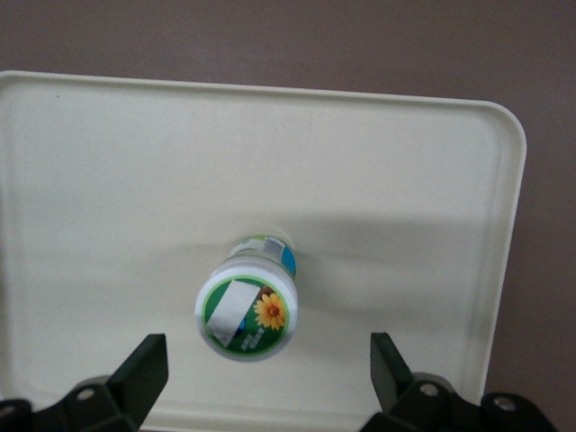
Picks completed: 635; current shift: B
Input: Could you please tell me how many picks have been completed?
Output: 635 picks
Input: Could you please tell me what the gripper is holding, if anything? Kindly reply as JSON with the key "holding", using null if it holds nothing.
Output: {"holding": null}
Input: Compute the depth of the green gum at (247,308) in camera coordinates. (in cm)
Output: roughly 18.1 centimetres
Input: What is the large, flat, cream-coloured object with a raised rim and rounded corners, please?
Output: A tray
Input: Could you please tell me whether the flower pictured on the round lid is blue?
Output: No, the flower on the lid is yellow-orange.
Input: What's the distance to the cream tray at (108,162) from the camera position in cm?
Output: roughly 25.3 centimetres
